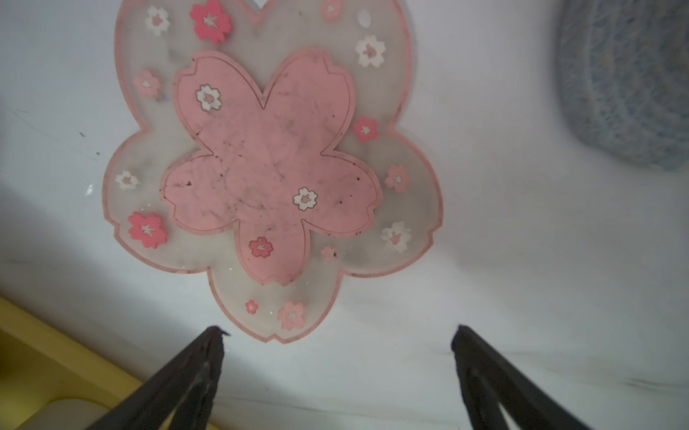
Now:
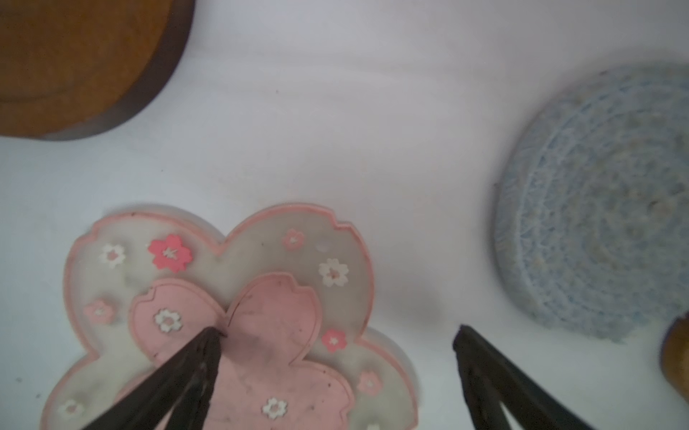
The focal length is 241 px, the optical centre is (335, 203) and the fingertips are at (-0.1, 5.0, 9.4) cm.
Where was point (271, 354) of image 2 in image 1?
[304, 141]
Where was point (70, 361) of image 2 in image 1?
[125, 134]
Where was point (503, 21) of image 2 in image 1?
out of view
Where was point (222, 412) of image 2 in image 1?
[257, 199]
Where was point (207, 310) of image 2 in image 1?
[244, 88]
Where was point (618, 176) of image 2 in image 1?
out of view
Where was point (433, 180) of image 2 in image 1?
out of view
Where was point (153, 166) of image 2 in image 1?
out of view
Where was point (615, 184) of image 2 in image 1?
out of view
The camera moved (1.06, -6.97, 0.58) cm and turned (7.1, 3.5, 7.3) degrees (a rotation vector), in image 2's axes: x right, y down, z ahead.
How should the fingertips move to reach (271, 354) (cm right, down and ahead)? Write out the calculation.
Match in image 1: (304, 141)
Lens distortion: small
Without the rotation = (304, 141) rotated by (-7.1, -3.5, -7.3) degrees = (284, 177)
Disparity in y = 177 - 354 = -177 px
Pixels from centre = 177 - 203 = -26 px
Depth = (focal length * move down - pixels from centre * move ahead) / disparity = (241 * (-6.97) - (-26) * 0.58) / (-177) = (-1679.77 - (-15.08)) / (-177) = -1664.69 / (-177) = 9.4 cm
Right of the camera ~ -2.5 cm
Down from the camera ~ 5.5 cm
From the fingertips = (right, down, depth) - fingertips = (-2.5, 5.5, 9.4) - (-0.1, 5.0, 9.4) = (-2.4, 0.5, 0.0) cm
Between the fingers? maybe
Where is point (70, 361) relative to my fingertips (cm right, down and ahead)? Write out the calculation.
Match in image 1: (125, 134)
Lens distortion: small
Without the rotation = (125, 134) rotated by (-7.1, -3.5, -7.3) degrees = (97, 191)
Disparity in y = 191 - 361 = -170 px
Pixels from centre = 191 - 203 = -12 px
Depth = (focal length * move down - pixels from centre * move ahead) / disparity = (241 * (-6.97) - (-12) * 0.58) / (-170) = (-1679.77 - (-6.96)) / (-170) = -1672.81 / (-170) = 9.8 cm
Right of the camera ~ -10.8 cm
Down from the camera ~ 6.1 cm
From the fingertips = (right, down, depth) - fingertips = (-10.8, 6.1, 9.8) - (-0.1, 5.0, 9.4) = (-10.7, 1.1, 0.4) cm
Between the fingers? no
